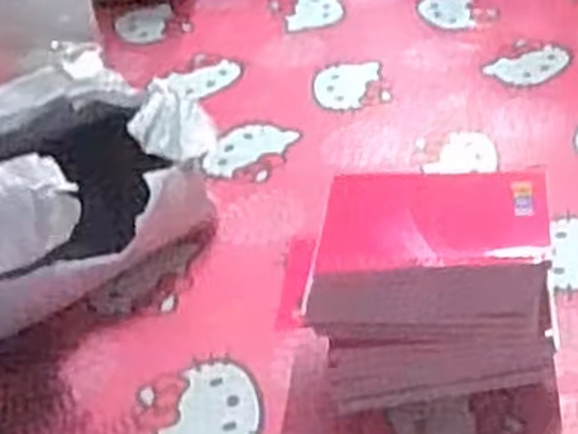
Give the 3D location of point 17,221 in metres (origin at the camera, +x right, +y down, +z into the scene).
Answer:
(-0.161, 0.001, 0.648)

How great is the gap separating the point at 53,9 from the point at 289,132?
0.759 feet

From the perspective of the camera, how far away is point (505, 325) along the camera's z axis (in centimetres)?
55.3

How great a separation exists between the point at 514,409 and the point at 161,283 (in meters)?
0.285

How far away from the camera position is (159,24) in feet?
3.509

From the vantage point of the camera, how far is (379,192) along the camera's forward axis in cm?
57.9

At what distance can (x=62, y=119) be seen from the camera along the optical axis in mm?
742

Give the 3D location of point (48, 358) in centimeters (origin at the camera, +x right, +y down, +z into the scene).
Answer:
(-15.5, 9.3, 71.2)

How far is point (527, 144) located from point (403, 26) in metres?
0.246

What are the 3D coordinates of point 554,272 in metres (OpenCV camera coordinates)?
(0.191, 0.042, 0.679)

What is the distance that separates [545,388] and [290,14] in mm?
573

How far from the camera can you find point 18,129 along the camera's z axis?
0.733m

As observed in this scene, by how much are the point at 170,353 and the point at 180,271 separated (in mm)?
82

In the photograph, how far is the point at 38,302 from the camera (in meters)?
0.698

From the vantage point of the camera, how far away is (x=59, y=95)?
0.742m

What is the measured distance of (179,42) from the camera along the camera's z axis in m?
1.033

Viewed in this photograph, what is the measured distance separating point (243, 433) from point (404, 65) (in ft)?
1.413

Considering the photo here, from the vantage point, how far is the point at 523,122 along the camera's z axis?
824 millimetres
